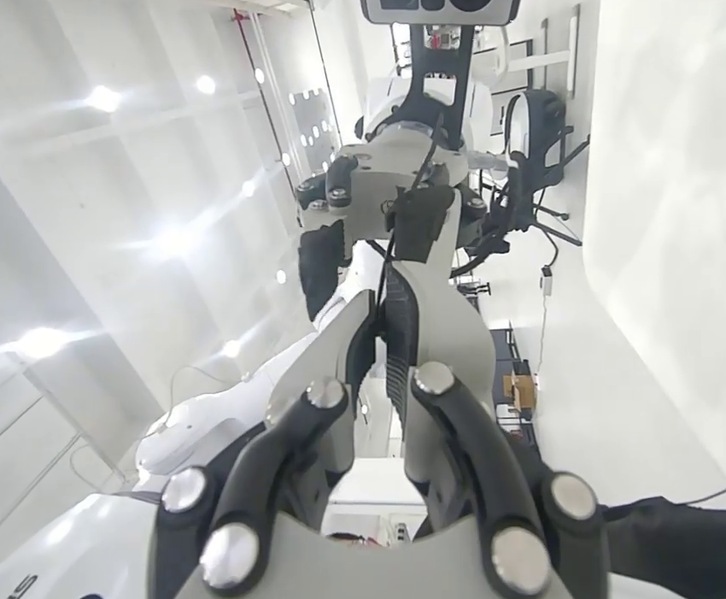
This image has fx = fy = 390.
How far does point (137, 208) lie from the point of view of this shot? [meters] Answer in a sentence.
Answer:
The scene depth at point (137, 208) is 4.50 metres.
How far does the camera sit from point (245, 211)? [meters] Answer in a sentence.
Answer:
Along the camera's viewing axis, point (245, 211) is 5.75 metres out.
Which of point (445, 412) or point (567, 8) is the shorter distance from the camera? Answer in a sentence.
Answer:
Looking at point (445, 412) and point (567, 8), what sits nearer the lens is point (445, 412).
